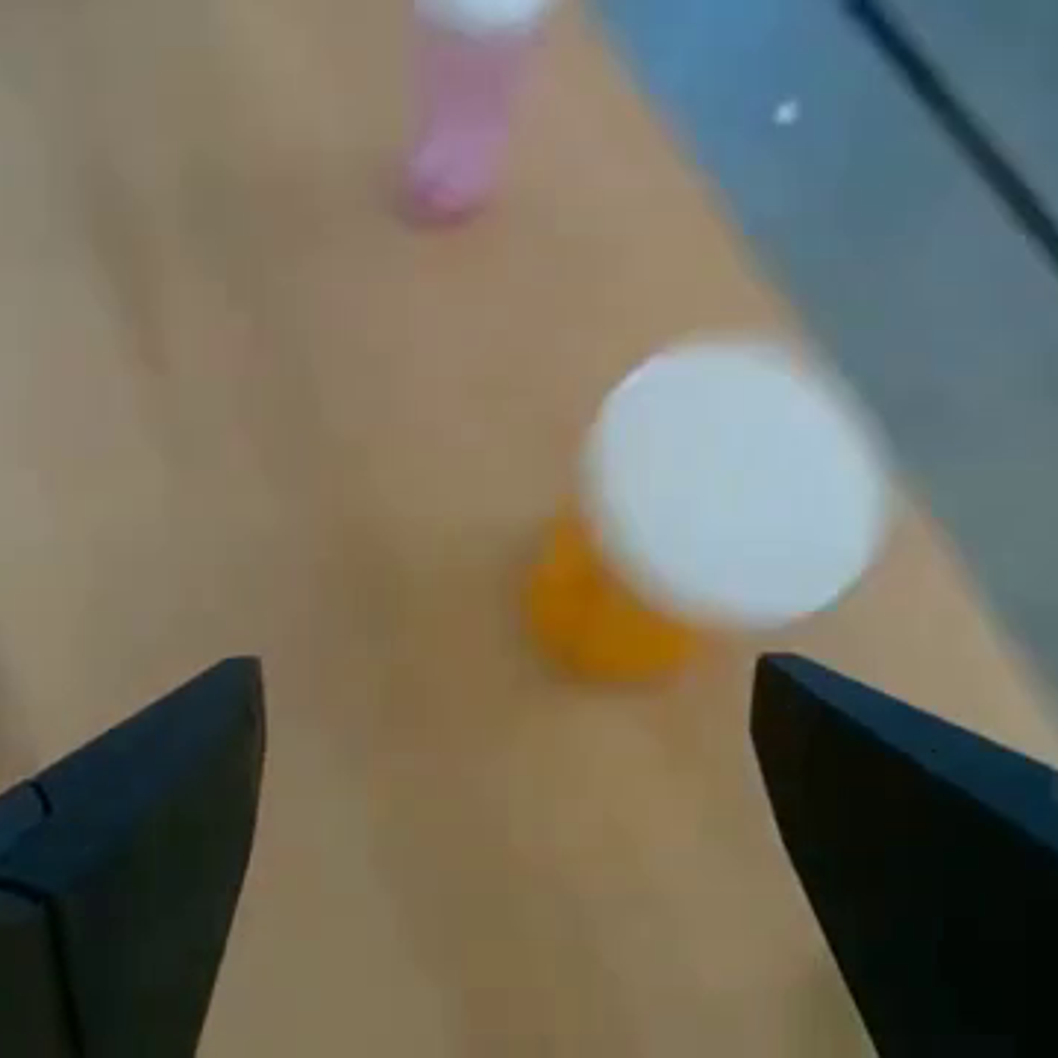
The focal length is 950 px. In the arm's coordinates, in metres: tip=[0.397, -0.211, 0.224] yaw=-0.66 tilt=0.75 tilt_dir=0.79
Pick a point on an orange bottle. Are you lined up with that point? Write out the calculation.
Orange bottle: pixel (686, 536)
Where the gripper would land, going straight down: (438, 786)
Error right in the image ~ 0.028 m
Error up in the image ~ 0.027 m
Image right, in the arm's axes = (cos(yaw), sin(yaw)) = (cos(-0.66), sin(-0.66)) = (0.790, -0.613)
Image up, in the arm's axes = (-sin(yaw), cos(yaw)) = (0.613, 0.790)
Move = error right * image right + error up * image up = 0.028 * (0.790, -0.613) + 0.027 * (0.613, 0.790) = (0.039, 0.004) m
Goal = tip + move = (0.397, -0.211) + (0.039, 0.004) = (0.436, -0.207) m
Length of the move = sqrt(0.039**2 + 0.004**2) = 0.039 m
Lined up (within 0.02 m)? 0.039 >= 0.02, so no
